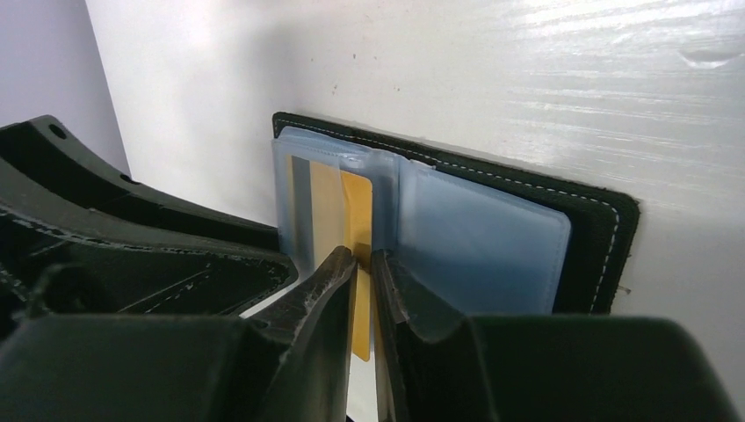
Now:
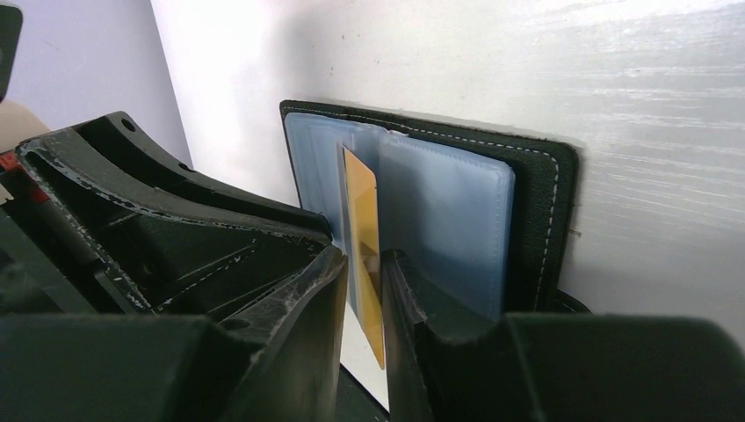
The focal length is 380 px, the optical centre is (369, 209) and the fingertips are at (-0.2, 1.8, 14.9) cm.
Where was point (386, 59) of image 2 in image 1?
[410, 88]
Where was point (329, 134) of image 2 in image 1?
[331, 155]
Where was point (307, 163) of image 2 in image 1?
[297, 183]
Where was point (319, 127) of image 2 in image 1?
[319, 146]
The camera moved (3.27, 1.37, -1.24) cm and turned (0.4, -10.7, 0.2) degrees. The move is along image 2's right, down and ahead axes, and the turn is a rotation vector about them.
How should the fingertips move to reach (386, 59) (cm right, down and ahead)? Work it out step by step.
Same point in image 1: (410, 88)
Lens distortion: small
With the camera's turn undone = (410, 88) rotated by (-0.4, 10.7, -0.2) degrees = (484, 86)
Parallax in x = 484 - 386 = 98 px
Pixels from centre = 484 - 369 = 115 px
Depth = (focal length × move right - pixels from centre × move ahead) / parallax = (380 × 3.27 - 115 × (-1.24)) / 98 = (1242.6 - (-142.6)) / 98 = 1385.2 / 98 = 14.1 cm
Right of the camera = (x - centre x) × depth / focal length = (386 - 369) × 14.1 / 380 = 0.6 cm
Down from the camera = (y - centre y) × depth / focal length = (59 - 209) × 14.1 / 380 = -5.6 cm
Offset = (right, down, depth) - fingertips = (0.6, -5.6, 14.1) - (-0.2, 1.8, 14.9) = (0.8, -7.4, -0.8) cm
If I closed now, would that point be between the fingertips? no
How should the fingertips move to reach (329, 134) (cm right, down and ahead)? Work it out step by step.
Same point in image 1: (331, 155)
Lens distortion: small
With the camera's turn undone = (331, 155) rotated by (-0.4, 10.7, -0.2) degrees = (402, 158)
Parallax in x = 402 - 329 = 73 px
Pixels from centre = 402 - 369 = 33 px
Depth = (focal length × move right - pixels from centre × move ahead) / parallax = (380 × 3.27 - 33 × (-1.24)) / 73 = (1242.6 - (-40.92)) / 73 = 1283.52 / 73 = 17.6 cm
Right of the camera = (x - centre x) × depth / focal length = (329 - 369) × 17.6 / 380 = -1.9 cm
Down from the camera = (y - centre y) × depth / focal length = (134 - 209) × 17.6 / 380 = -3.5 cm
Offset = (right, down, depth) - fingertips = (-1.9, -3.5, 17.6) - (-0.2, 1.8, 14.9) = (-1.7, -5.3, 2.7) cm
If I closed now, would that point be between the fingertips? no
